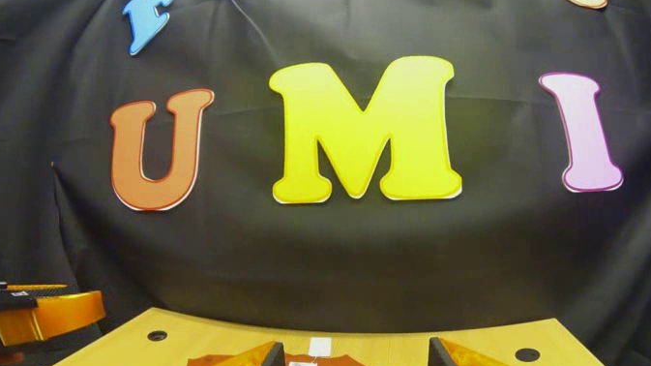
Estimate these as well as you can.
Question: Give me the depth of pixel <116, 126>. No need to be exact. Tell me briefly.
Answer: Estimated at 685 mm.

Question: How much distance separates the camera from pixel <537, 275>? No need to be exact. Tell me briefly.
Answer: It's about 540 mm away.

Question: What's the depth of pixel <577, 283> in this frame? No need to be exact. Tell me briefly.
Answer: Looks like 521 mm.

